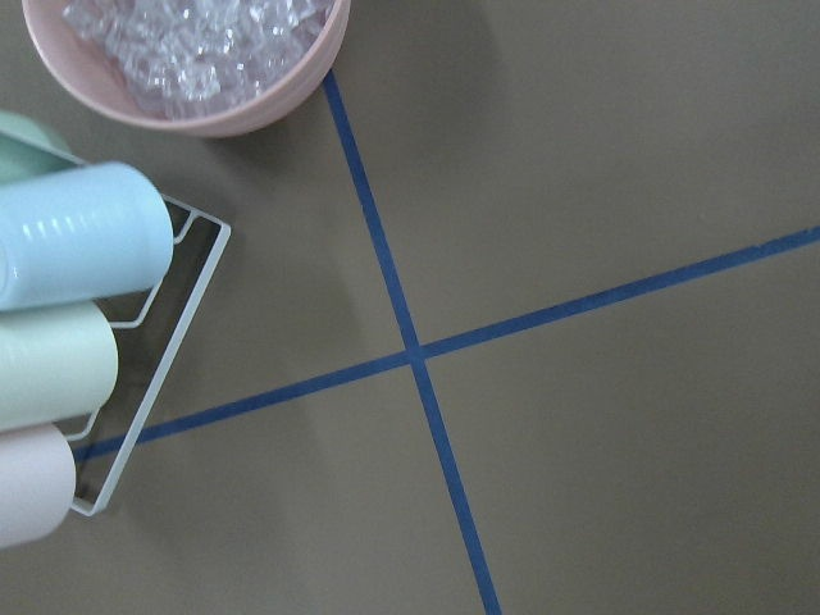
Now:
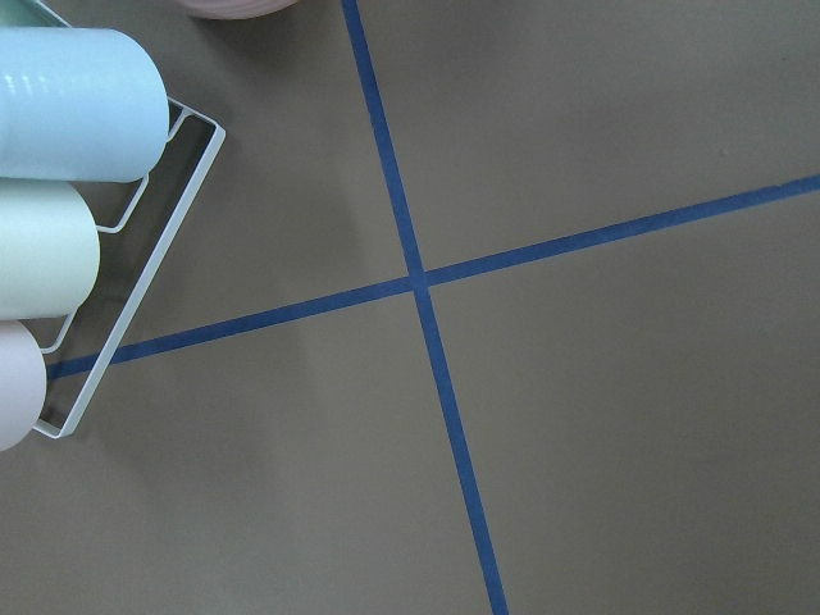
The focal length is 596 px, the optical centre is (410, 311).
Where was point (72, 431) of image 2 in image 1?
[104, 507]
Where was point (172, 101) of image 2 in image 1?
[181, 207]
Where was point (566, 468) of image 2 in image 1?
[565, 529]
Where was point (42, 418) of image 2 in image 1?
[78, 496]
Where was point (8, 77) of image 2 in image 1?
[25, 226]
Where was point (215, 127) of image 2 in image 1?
[221, 226]
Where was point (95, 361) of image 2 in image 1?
[122, 444]
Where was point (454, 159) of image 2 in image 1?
[441, 239]
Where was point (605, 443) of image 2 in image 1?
[602, 505]
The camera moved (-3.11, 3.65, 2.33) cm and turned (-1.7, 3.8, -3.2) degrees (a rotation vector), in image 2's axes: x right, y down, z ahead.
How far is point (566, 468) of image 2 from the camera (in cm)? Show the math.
In image 1: (565, 529)
Lens distortion: small
With the camera's turn undone = (565, 529) rotated by (1.7, -3.8, 3.2) degrees = (511, 513)
Parallax in x = 511 − 566 = -55 px
Pixels from centre = 511 − 410 = 101 px
Depth = (focal length × move right − pixels from centre × move ahead) ÷ parallax = (596 × (-3.11) − 101 × 2.33) ÷ (-55) = (-1853.56 − 235.33) ÷ (-55) = -2088.89 ÷ (-55) = 38.0 cm
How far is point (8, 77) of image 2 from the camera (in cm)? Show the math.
In image 1: (25, 226)
Lens distortion: small
With the camera's turn undone = (25, 226) rotated by (1.7, -3.8, 3.2) degrees = (-30, 180)
Parallax in y = 180 − 77 = 103 px
Pixels from centre = 180 − 311 = -131 px
Depth = (focal length × move down − pixels from centre × move ahead) ÷ parallax = (596 × 3.65 − (-131) × 2.33) ÷ 103 = (2175.4 − (-305.23)) ÷ 103 = 2480.63 ÷ 103 = 24.1 cm
